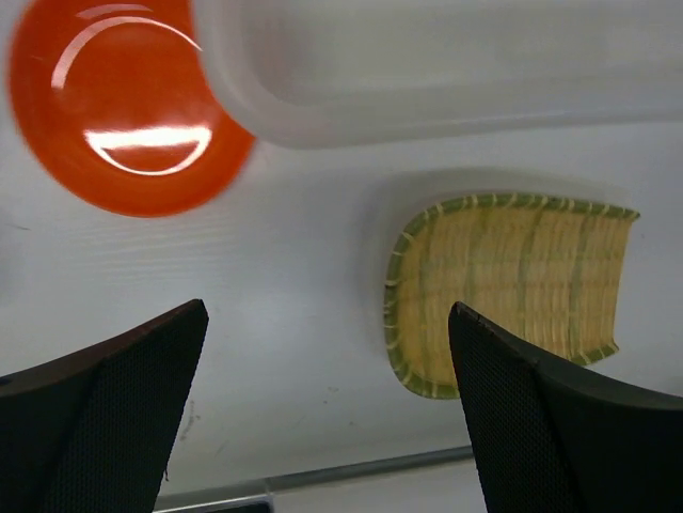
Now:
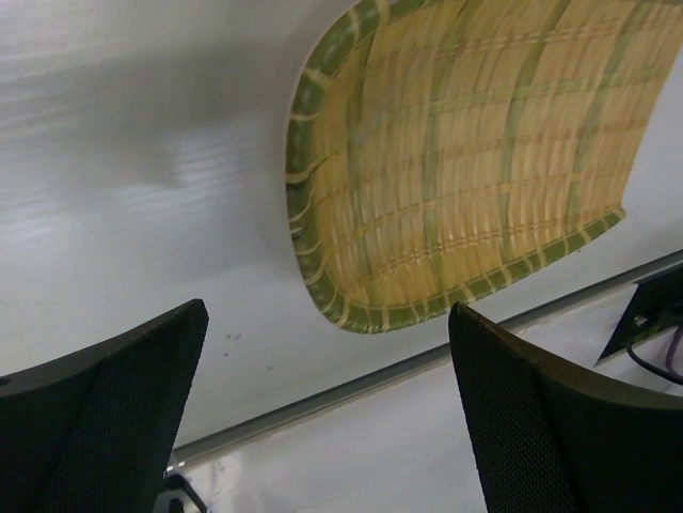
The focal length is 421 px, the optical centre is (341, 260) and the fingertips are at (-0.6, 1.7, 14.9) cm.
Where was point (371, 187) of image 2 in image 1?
[431, 300]
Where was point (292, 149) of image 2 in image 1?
[391, 266]
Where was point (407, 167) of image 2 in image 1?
[454, 292]
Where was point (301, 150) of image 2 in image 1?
[395, 268]
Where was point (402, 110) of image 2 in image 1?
[452, 259]
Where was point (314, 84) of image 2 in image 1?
[405, 239]
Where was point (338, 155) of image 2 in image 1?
[414, 278]
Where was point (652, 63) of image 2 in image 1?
[609, 248]
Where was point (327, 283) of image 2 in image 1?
[399, 352]
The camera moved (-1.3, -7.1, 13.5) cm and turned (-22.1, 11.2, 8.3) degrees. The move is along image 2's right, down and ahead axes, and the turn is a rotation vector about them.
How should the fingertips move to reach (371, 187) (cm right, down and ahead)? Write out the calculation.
Same point in image 1: (431, 300)
Lens distortion: small
Corrected for the turn = (431, 300) rotated by (22.1, -11.2, -8.3) degrees = (341, 127)
Disparity in y = 127 - 187 = -60 px
Pixels from centre = 127 - 260 = -133 px
Depth = (focal length × move down - pixels from centre × move ahead) / disparity = (421 × (-7.1) - (-133) × 13.5) / (-60) = (-2989.1 - (-1795.5)) / (-60) = -1193.6 / (-60) = 19.9 cm
Right of the camera = (x - centre x) × depth / focal length = (371 - 341) × 19.9 / 421 = 1.4 cm
Down from the camera = (y - centre y) × depth / focal length = (187 - 260) × 19.9 / 421 = -3.5 cm
From the fingertips = (right, down, depth) - fingertips = (1.4, -3.5, 19.9) - (-0.6, 1.7, 14.9) = (2.0, -5.2, 5.0) cm
Between the fingers? no
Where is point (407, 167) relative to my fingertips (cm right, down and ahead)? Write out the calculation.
Same point in image 1: (454, 292)
Lens distortion: small
Corrected for the turn = (454, 292) rotated by (22.1, -11.2, -8.3) degrees = (363, 116)
Disparity in y = 116 - 167 = -51 px
Pixels from centre = 116 - 260 = -144 px
Depth = (focal length × move down - pixels from centre × move ahead) / disparity = (421 × (-7.1) - (-144) × 13.5) / (-51) = (-2989.1 - (-1944)) / (-51) = -1045.1 / (-51) = 20.5 cm
Right of the camera = (x - centre x) × depth / focal length = (407 - 341) × 20.5 / 421 = 3.2 cm
Down from the camera = (y - centre y) × depth / focal length = (167 - 260) × 20.5 / 421 = -4.5 cm
From the fingertips = (right, down, depth) - fingertips = (3.2, -4.5, 20.5) - (-0.6, 1.7, 14.9) = (3.8, -6.2, 5.6) cm
Between the fingers? no
